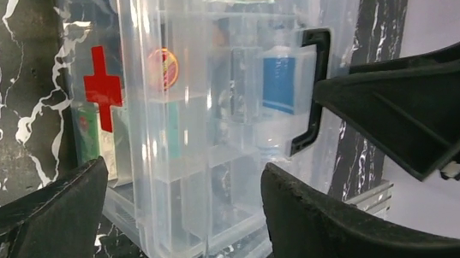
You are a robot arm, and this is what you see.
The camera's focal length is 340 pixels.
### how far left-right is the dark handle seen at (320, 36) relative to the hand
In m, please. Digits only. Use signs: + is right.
+0.084

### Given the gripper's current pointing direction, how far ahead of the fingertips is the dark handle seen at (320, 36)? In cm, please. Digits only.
9.2

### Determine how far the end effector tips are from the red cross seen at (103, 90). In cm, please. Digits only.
9.9

